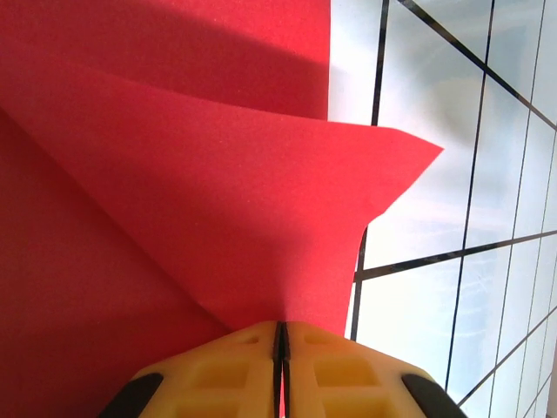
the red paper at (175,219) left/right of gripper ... left
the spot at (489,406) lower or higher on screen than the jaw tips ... lower
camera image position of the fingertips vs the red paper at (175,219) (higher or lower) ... lower
